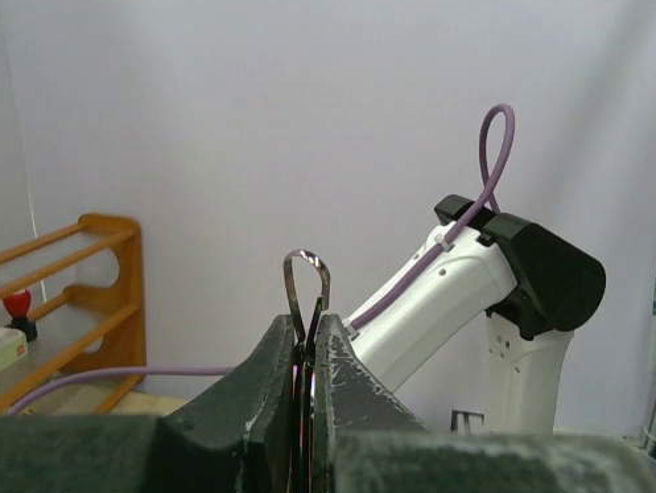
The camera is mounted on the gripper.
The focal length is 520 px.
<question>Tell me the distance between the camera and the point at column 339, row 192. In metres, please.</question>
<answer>~0.782 m</answer>
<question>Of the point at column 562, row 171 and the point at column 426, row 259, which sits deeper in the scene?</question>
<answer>the point at column 562, row 171</answer>
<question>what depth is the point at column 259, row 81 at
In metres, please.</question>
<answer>~0.754 m</answer>
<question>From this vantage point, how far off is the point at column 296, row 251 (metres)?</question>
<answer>~0.799 m</answer>
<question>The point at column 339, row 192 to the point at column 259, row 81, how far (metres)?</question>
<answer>~0.202 m</answer>
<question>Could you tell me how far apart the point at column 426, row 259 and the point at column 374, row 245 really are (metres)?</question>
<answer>~0.413 m</answer>
